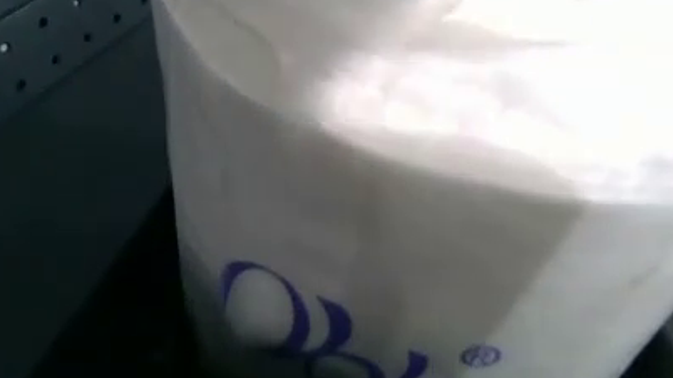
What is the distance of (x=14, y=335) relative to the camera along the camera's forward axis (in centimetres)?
22.5

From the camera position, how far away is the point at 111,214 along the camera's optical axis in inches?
10.55

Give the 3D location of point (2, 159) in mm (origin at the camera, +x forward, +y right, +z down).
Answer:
(282, -169, -15)

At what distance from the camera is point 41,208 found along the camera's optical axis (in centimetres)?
26.6

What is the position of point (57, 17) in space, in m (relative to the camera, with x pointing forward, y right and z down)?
(0.302, -0.153, -0.094)

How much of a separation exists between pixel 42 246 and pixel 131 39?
0.156m

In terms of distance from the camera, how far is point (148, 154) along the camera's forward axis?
11.58 inches

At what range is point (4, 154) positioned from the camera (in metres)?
0.284

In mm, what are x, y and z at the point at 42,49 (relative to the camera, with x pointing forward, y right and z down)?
(302, -160, -76)

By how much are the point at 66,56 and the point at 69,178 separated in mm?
84

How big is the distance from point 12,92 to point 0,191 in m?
0.059

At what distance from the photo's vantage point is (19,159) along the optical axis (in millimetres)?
283

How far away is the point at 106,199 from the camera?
27.4cm

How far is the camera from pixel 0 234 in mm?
255

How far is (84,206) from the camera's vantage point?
26.9 centimetres
